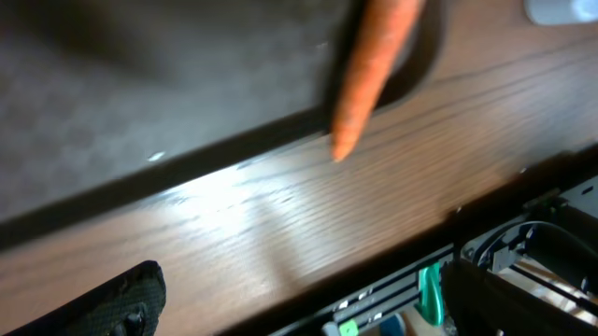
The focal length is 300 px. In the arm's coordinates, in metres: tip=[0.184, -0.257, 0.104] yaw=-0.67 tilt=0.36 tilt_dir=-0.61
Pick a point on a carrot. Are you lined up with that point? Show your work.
Carrot: pixel (391, 15)
Going straight down, the gripper lands at: (242, 158)
Gap right in the image ≈ 0.080 m
Gap up in the image ≈ 0.078 m
Image right, in the arm's axes = (cos(yaw), sin(yaw)) = (cos(-0.67), sin(-0.67)) = (0.784, -0.621)
Image up, in the arm's axes = (-sin(yaw), cos(yaw)) = (0.621, 0.784)
Move = gap right × image right + gap up × image up = 0.080 × (0.784, -0.621) + 0.078 × (0.621, 0.784) = (0.111, 0.011) m
Target = tip + move = (0.184, -0.257) + (0.111, 0.011) = (0.295, -0.246) m
Length of the move = √(0.111² + 0.011²) = 0.112 m
Lined up (within 0.02 m)? 0.112 ≥ 0.02, so no
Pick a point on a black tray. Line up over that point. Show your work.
Black tray: pixel (156, 89)
Going straight down, the gripper lands at: (242, 158)
Gap right in the image ≈ -0.040 m
Gap up in the image ≈ 0.041 m
Image right, in the arm's axes = (cos(yaw), sin(yaw)) = (cos(-0.67), sin(-0.67)) = (0.784, -0.621)
Image up, in the arm's axes = (-sin(yaw), cos(yaw)) = (0.621, 0.784)
Move = gap right × image right + gap up × image up = -0.040 × (0.784, -0.621) + 0.041 × (0.621, 0.784) = (-0.006, 0.057) m
Target = tip + move = (0.184, -0.257) + (-0.006, 0.057) = (0.178, -0.200) m
Length of the move = √((-0.006)² + 0.057²) = 0.057 m
Lined up before moving (within 0.02 m)? 0.057 ≥ 0.02, so no
